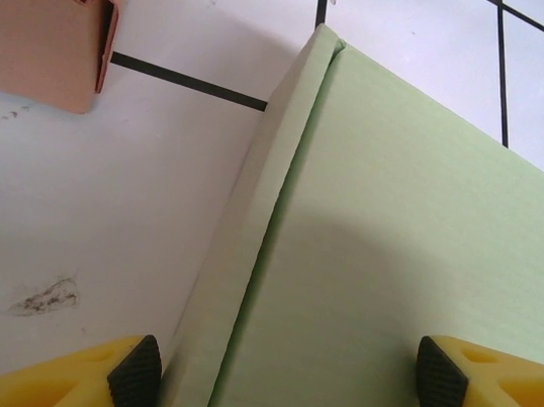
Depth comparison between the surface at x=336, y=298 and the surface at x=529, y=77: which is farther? surface at x=529, y=77
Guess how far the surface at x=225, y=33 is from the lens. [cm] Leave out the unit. 13.6
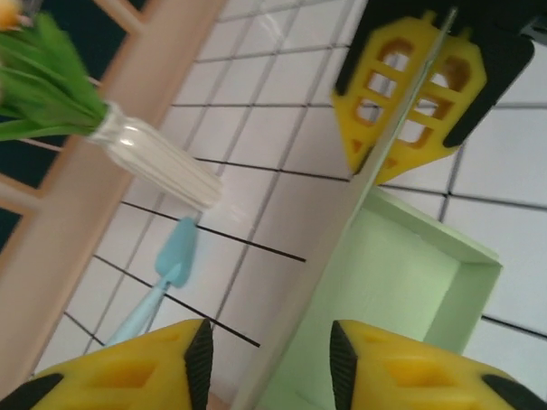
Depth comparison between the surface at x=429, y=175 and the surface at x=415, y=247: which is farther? surface at x=429, y=175
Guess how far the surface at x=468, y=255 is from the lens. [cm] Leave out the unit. 24.6
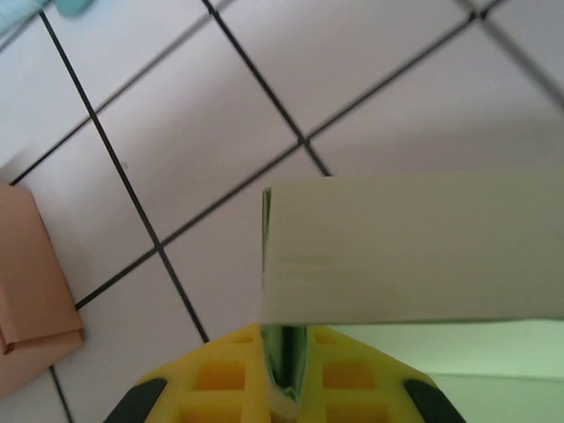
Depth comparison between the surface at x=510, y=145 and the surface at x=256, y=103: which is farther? surface at x=256, y=103
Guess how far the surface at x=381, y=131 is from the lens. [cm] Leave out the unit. 16.9
